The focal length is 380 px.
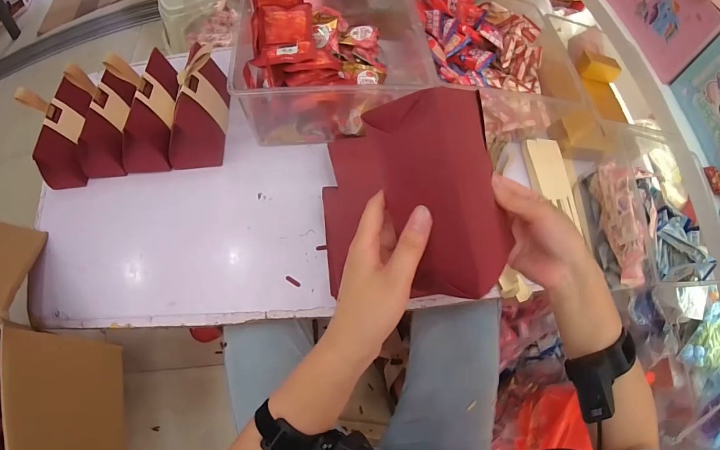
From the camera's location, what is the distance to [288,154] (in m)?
0.559

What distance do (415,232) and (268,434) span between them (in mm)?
201

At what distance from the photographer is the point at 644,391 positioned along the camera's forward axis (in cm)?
27.5

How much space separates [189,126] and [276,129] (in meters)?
0.126

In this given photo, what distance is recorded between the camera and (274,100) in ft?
1.637

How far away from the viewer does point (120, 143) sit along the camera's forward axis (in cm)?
45.6

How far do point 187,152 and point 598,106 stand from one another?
0.739 m

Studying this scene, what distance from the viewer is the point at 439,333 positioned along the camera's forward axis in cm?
54.5

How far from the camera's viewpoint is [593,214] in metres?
0.574

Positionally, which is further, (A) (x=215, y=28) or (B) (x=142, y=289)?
(A) (x=215, y=28)

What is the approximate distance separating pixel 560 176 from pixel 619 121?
0.243 m

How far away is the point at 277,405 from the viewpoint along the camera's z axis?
0.277 meters

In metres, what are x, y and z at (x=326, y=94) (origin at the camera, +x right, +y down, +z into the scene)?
(-0.048, -0.185, 0.516)

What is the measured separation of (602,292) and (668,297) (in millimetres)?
620

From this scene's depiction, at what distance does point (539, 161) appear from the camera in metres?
0.581

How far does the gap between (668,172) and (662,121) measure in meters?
0.117

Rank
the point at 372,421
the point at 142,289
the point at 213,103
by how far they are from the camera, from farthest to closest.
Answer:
the point at 372,421
the point at 213,103
the point at 142,289

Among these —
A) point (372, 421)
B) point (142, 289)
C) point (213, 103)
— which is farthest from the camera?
point (372, 421)

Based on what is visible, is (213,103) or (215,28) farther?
(215,28)

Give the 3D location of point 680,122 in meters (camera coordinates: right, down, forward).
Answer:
(0.663, -0.229, 0.565)

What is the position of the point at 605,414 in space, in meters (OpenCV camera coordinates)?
(0.222, 0.169, 0.261)

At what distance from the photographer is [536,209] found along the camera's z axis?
0.320 m
